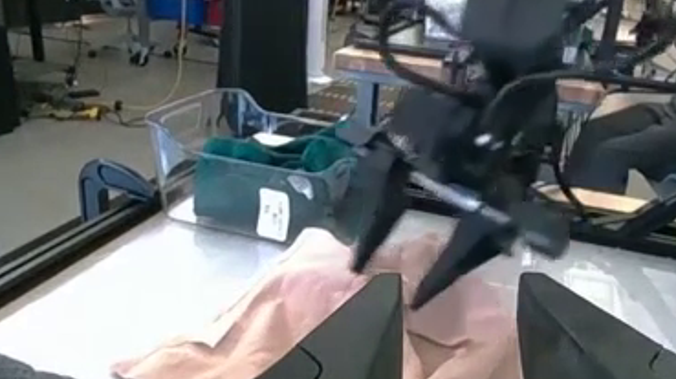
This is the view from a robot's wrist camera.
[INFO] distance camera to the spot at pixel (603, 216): 66.2 cm.
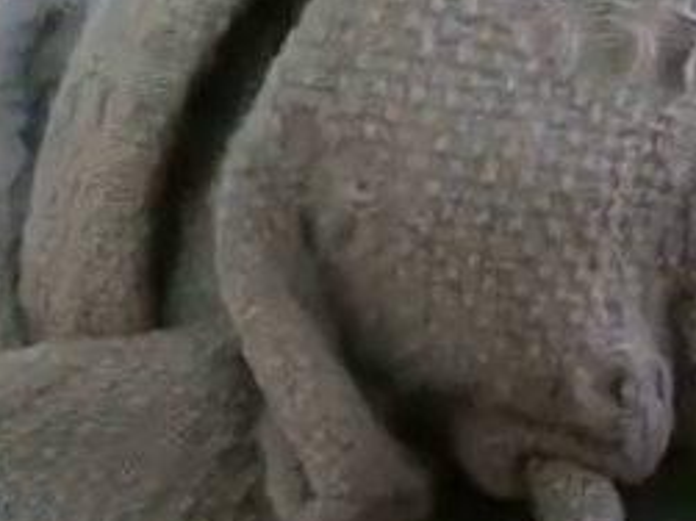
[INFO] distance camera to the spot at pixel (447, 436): 9.3 cm.
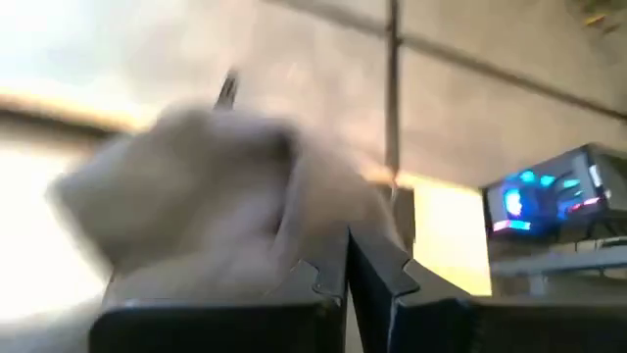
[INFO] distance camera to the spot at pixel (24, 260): 23.5 cm.
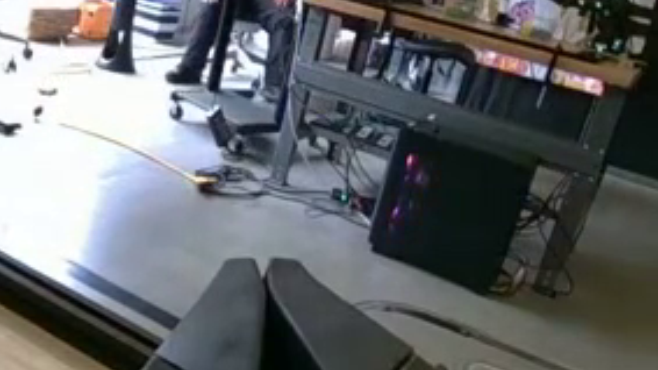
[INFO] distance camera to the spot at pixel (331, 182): 351.2 cm.
